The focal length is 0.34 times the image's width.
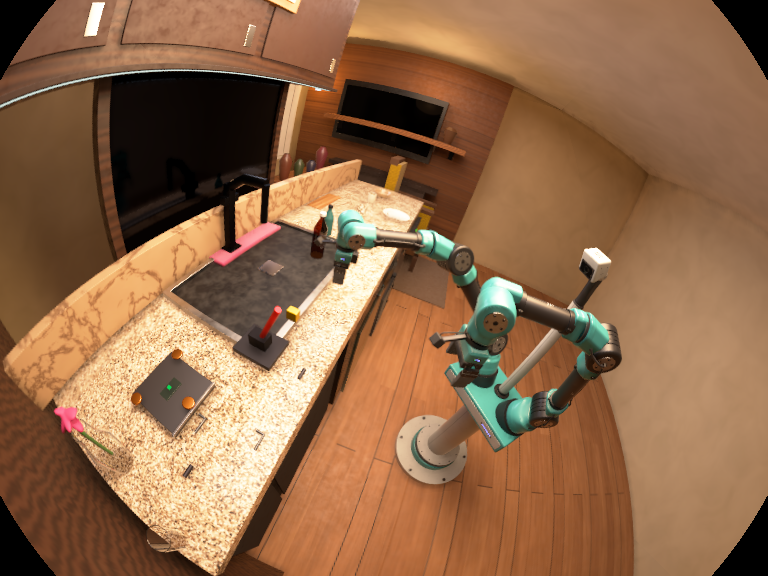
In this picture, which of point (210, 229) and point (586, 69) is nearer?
point (210, 229)

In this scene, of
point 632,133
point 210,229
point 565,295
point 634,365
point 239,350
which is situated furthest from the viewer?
point 565,295

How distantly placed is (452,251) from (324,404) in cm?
109.7

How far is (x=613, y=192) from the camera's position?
9.245 ft

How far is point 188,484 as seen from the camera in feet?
1.371

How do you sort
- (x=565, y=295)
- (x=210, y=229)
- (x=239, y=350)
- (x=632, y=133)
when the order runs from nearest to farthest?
1. (x=239, y=350)
2. (x=210, y=229)
3. (x=632, y=133)
4. (x=565, y=295)

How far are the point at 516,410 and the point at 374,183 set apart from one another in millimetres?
3116

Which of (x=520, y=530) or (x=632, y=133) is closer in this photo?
(x=520, y=530)

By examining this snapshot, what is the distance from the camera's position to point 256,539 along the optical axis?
0.700 metres

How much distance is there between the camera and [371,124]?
8.929 ft

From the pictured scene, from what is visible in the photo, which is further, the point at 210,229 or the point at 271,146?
the point at 271,146

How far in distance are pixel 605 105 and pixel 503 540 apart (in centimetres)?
387.2

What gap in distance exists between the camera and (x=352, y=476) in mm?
1327

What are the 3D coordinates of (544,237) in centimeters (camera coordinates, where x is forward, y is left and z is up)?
(360.9, -256.2, 80.6)

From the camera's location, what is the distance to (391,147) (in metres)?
3.018

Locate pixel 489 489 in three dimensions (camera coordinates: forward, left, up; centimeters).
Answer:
(138.5, -75.3, -143.9)

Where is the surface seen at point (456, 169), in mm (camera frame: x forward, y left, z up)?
(3094, -942, 1540)

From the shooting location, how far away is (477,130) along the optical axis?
274.1 cm

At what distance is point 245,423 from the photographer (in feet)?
2.064

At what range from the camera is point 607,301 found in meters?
3.079

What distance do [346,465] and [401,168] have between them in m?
2.854

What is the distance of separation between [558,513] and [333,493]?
5.845 ft

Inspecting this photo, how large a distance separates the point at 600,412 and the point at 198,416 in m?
3.676
